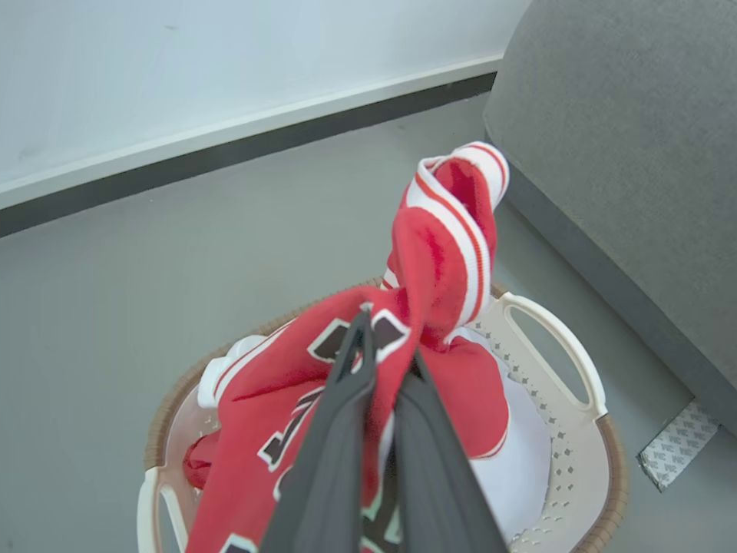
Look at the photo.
1. Let me know how far beyond the surface at <704, 254> the surface at <90, 317> sits along the viewing direction. In meters, please. Answer in JSON.
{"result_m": 0.120}
2. In terms of distance to the camera, which is greater: the dark baseboard located at <185, 163> or the surface at <576, 375>? Answer in JSON.
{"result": "dark baseboard located at <185, 163>"}
3. How far back from the lens is the surface at <97, 169>, in meters? Answer in JSON.
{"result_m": 0.486}
4. camera to the surface at <677, 390> distance pls
In meters, please. Answer in JSON.
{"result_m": 0.440}
